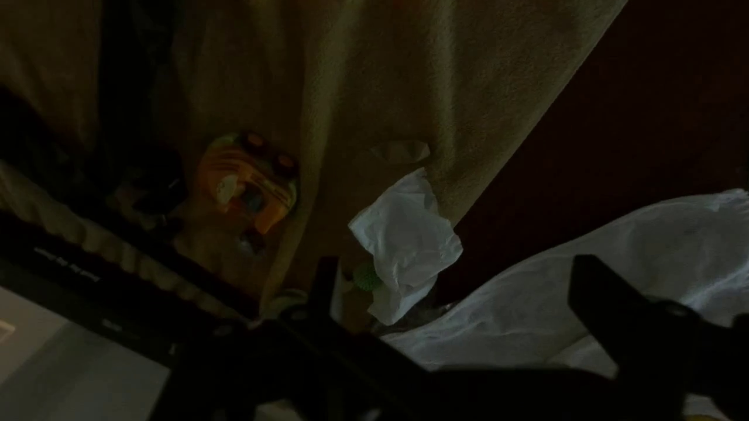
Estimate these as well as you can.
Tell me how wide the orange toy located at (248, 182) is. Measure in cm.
11.6 cm.
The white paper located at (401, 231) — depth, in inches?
19.9 in.
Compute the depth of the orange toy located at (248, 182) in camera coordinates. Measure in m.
0.489 m.
